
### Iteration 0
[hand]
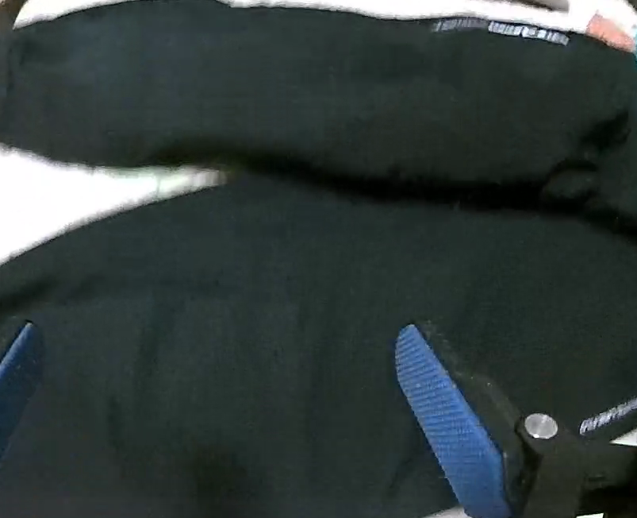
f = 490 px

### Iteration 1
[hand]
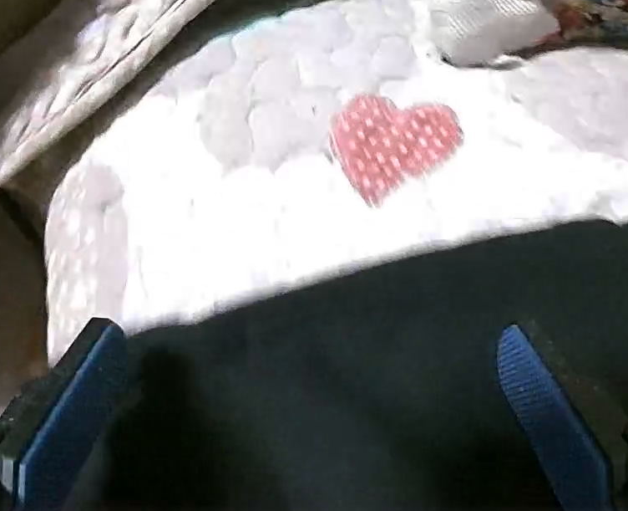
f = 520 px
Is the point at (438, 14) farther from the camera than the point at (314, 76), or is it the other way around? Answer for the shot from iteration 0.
Measured from the camera, the farther of the point at (438, 14) and the point at (314, 76) is the point at (438, 14).
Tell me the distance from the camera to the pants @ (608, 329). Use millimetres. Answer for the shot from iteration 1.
The camera sees the pants @ (608, 329) at a depth of 127 millimetres.
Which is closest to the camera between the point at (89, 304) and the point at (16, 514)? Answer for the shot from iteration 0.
When the point at (89, 304) and the point at (16, 514) are compared by distance to the camera, the closer is the point at (16, 514).
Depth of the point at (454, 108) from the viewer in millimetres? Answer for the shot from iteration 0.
Measured from the camera, the point at (454, 108) is 288 millimetres away.
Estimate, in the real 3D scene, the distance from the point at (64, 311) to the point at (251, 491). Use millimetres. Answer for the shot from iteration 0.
Measured point to point, the point at (64, 311) and the point at (251, 491) are 117 millimetres apart.
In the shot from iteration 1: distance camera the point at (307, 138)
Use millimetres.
The z-distance from the camera to the point at (307, 138) is 167 millimetres.
